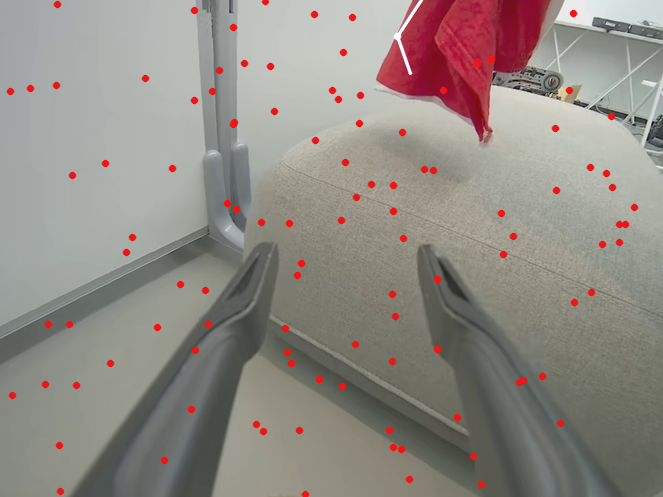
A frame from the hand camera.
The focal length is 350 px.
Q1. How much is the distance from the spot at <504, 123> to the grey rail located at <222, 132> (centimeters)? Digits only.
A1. 50.3

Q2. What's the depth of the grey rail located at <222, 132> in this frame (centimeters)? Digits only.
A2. 65.2

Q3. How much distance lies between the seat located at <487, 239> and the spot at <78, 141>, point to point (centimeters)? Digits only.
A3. 51.3

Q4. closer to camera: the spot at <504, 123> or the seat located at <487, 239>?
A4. seat located at <487, 239>

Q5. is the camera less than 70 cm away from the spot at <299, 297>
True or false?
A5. True

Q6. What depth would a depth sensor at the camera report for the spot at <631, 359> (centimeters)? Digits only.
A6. 28.1

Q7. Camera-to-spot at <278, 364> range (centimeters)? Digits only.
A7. 56.6

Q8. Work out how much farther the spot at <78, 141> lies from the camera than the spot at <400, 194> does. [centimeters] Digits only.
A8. 8.4

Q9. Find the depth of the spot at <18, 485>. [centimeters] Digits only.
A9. 38.5

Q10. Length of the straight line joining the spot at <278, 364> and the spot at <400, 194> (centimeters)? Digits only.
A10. 35.1

